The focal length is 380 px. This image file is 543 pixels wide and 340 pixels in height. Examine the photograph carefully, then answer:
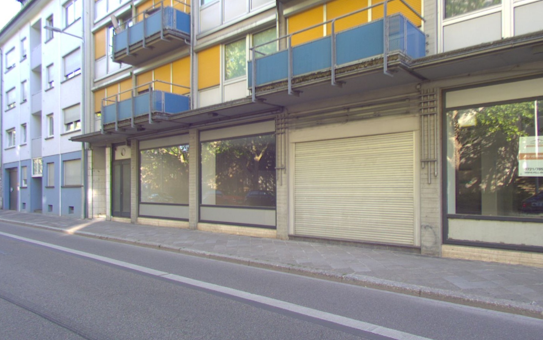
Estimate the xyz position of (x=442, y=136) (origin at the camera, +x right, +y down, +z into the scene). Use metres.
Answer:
(3.46, -0.65, 7.83)

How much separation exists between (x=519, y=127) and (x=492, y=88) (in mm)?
6580

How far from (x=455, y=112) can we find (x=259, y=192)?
553 inches

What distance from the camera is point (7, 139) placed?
28521mm

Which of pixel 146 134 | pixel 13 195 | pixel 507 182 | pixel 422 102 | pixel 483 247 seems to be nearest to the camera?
pixel 483 247

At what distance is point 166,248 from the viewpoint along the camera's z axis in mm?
10059

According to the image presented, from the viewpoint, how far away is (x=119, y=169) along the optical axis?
660 inches

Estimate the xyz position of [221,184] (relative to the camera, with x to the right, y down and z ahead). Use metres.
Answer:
(-2.50, 0.70, 19.12)

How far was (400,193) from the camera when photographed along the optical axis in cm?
845

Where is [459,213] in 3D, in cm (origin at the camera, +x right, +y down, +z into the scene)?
(375, 85, 765)

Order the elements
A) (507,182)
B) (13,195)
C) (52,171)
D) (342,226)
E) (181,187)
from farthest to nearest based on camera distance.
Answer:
(13,195)
(52,171)
(181,187)
(507,182)
(342,226)

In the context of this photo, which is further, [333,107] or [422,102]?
[333,107]

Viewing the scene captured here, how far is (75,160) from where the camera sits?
65.8 feet

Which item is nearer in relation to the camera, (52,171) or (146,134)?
(146,134)

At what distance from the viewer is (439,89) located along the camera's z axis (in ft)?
25.9

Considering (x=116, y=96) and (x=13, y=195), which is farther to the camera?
(x=13, y=195)

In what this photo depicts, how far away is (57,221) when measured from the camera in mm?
18383

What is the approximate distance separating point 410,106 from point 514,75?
6.38 ft

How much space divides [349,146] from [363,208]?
58.2 inches

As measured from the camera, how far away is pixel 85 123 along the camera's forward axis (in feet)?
61.9

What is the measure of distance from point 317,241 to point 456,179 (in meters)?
3.54

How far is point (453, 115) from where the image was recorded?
823cm

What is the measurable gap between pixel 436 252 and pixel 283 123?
16.3 ft
